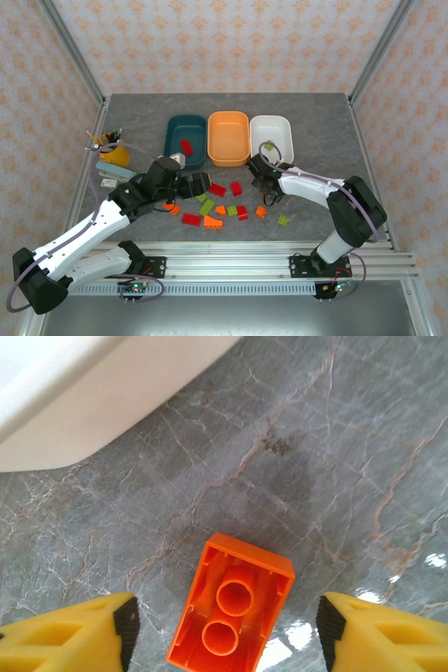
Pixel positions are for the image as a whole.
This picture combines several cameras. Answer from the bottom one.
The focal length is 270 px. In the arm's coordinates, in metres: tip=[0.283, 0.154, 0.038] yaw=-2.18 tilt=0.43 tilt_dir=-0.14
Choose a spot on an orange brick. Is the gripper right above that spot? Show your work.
Orange brick: at (234, 612)
Going straight down, the gripper lands at: (229, 601)
Error right in the picture ≈ 0.002 m
Error up in the picture ≈ -0.003 m
Picture right, in the arm's axes = (cos(yaw), sin(yaw)) = (cos(-2.18), sin(-2.18)) = (-0.572, -0.820)
Picture up, in the arm's axes = (-sin(yaw), cos(yaw)) = (0.820, -0.572)
Move = error right * picture right + error up * picture up = 0.002 * (-0.572, -0.820) + (-0.003) * (0.820, -0.572) = (-0.004, 0.000) m
Target = tip + move = (0.283, 0.154) + (-0.004, 0.000) = (0.279, 0.154) m
Length of the move = sqrt((-0.004)^2 + 0.000^2) = 0.004 m
Lined up (within 0.02 m)? 0.004 < 0.02, so yes
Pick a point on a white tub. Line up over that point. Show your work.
White tub: at (91, 386)
Going straight down, the gripper lands at: (229, 601)
Error right in the picture ≈ -0.025 m
Error up in the picture ≈ 0.063 m
Picture right, in the arm's axes = (cos(yaw), sin(yaw)) = (cos(-2.18), sin(-2.18)) = (-0.572, -0.820)
Picture up, in the arm's axes = (-sin(yaw), cos(yaw)) = (0.820, -0.572)
Move = error right * picture right + error up * picture up = -0.025 * (-0.572, -0.820) + 0.063 * (0.820, -0.572) = (0.066, -0.016) m
Target = tip + move = (0.283, 0.154) + (0.066, -0.016) = (0.349, 0.138) m
Length of the move = sqrt(0.066^2 + (-0.016)^2) = 0.068 m
Lined up before moving (within 0.02 m)? 0.068 >= 0.02, so no
